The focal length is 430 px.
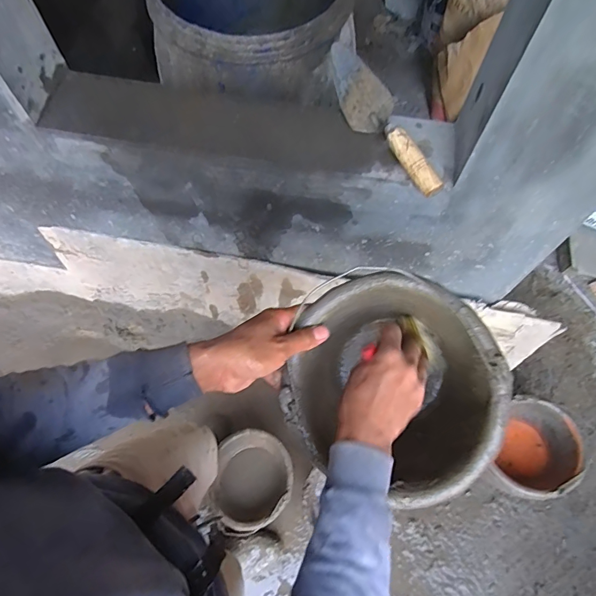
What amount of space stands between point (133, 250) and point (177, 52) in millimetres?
452

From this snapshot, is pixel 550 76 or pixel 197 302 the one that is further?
pixel 197 302

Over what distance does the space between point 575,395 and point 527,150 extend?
1194mm

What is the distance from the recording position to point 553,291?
1632mm

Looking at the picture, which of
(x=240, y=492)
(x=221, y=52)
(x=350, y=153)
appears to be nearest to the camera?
(x=350, y=153)

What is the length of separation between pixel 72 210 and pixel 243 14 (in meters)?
0.719

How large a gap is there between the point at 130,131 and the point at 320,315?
471 mm

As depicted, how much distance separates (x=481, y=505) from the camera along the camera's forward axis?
52.31 inches

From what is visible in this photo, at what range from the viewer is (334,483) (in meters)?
0.405

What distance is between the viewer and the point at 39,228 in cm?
104.7

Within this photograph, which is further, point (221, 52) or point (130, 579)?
point (221, 52)

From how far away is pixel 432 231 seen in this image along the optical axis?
2.614ft

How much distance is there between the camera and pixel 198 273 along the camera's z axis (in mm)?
1088

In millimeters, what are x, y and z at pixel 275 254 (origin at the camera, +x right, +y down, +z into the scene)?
(-50, -98, 964)

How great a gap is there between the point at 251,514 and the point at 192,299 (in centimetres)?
67.5

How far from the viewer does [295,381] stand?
1.626 feet

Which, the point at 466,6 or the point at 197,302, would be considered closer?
the point at 197,302

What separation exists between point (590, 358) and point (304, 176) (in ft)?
4.394

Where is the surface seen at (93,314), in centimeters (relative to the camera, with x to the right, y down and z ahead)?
(-70.1, 5.6, 146.9)

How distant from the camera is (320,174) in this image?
28.05 inches

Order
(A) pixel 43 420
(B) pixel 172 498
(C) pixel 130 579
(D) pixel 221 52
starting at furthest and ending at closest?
(D) pixel 221 52
(B) pixel 172 498
(A) pixel 43 420
(C) pixel 130 579

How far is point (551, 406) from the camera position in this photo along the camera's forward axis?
1162mm

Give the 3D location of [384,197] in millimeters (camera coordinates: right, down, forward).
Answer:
(148, -170, 728)
